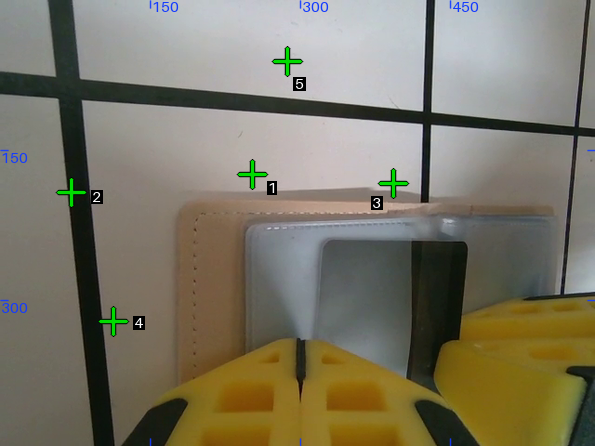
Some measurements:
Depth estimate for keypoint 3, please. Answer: Approximately 115 mm.
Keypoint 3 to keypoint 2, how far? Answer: roughly 86 mm
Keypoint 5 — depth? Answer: 92 mm, roughly.
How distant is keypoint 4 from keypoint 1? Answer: Around 46 mm, point to point.
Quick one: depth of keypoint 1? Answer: I'd say 91 mm.
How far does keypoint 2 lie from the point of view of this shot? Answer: 72 mm.
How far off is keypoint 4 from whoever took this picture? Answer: Approximately 79 mm.
